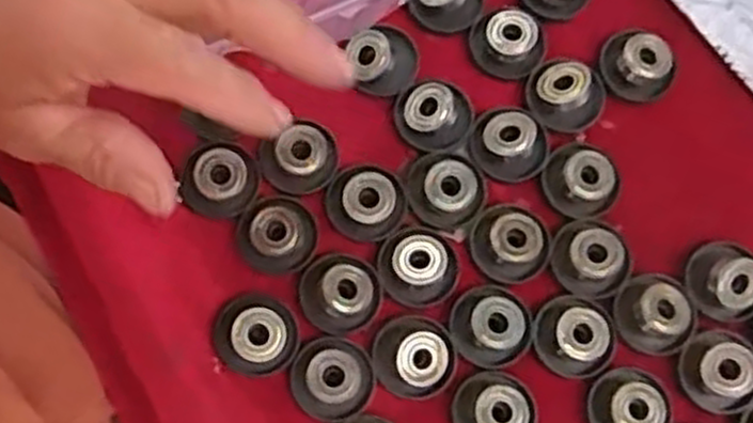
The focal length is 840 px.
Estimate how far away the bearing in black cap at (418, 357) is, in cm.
33.4
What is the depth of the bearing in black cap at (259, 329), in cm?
33.5
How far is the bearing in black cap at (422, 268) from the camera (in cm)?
34.1
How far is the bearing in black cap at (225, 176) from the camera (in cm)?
34.7
